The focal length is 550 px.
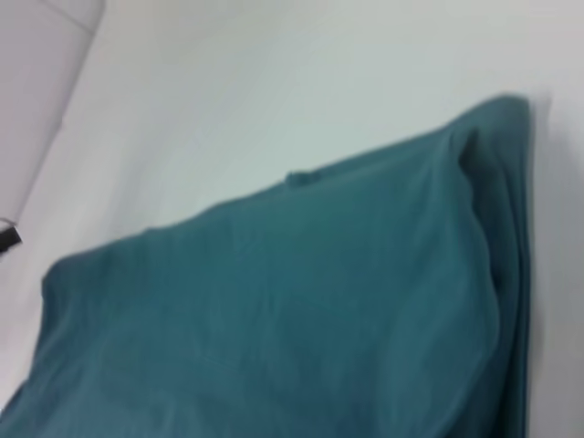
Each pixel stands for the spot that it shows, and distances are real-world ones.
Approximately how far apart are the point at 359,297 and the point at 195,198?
24.7 centimetres

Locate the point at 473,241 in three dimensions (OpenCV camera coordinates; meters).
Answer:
(0.080, 0.009, 0.253)

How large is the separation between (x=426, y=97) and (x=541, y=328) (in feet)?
0.528

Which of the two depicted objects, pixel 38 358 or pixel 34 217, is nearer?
pixel 38 358

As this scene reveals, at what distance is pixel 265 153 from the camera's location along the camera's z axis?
1.459 feet

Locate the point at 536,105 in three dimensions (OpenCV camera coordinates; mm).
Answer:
(119, -58, 279)

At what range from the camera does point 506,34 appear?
31.1cm

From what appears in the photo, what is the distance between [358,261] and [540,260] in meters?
0.095

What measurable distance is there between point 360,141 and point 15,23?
0.818m

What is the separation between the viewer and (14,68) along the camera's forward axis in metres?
0.932

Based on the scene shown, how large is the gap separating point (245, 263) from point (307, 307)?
73mm

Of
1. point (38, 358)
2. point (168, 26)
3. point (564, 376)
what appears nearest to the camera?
point (564, 376)

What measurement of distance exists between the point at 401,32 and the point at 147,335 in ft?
0.966

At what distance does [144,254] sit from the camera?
49.3 centimetres

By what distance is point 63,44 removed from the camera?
99.4 centimetres

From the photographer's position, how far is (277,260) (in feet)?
1.168

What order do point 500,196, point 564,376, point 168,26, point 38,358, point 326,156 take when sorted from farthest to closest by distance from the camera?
point 168,26 → point 38,358 → point 326,156 → point 500,196 → point 564,376

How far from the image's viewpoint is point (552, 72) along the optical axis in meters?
0.280

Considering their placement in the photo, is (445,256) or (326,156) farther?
(326,156)

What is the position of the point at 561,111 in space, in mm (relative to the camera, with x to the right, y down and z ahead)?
(126, -52, 267)

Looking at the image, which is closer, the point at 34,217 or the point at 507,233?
the point at 507,233

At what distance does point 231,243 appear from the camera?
40.0cm

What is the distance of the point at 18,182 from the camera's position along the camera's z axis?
93.2 cm
